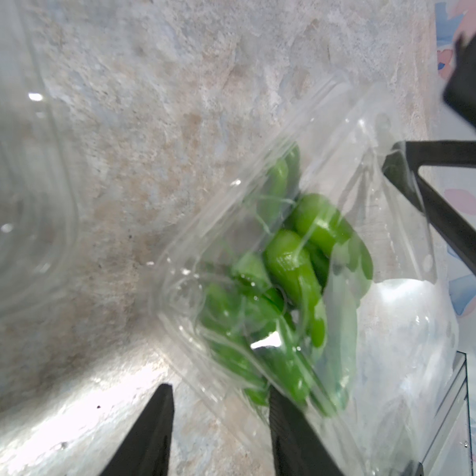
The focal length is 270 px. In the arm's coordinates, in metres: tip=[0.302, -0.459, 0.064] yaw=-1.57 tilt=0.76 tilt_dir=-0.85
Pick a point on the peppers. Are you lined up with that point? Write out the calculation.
Peppers: at (294, 267)
Spot straight below the gripper: (169, 352)
Error right in the image ≈ 0.051 m
Error up in the image ≈ 0.039 m
Image right, in the arm's axes = (cos(yaw), sin(yaw)) = (cos(-1.57), sin(-1.57)) = (0.001, -1.000)
Image up, in the arm's axes = (-sin(yaw), cos(yaw)) = (1.000, 0.001)
Move = error right * image right + error up * image up = 0.051 * (0.001, -1.000) + 0.039 * (1.000, 0.001) = (0.039, -0.051) m
Goal = tip + move = (0.302, -0.459) + (0.039, -0.051) = (0.341, -0.510) m
Distance to move = sqrt(0.039^2 + (-0.051)^2) = 0.064 m
Lined up (within 0.02 m)? 0.064 >= 0.02, so no
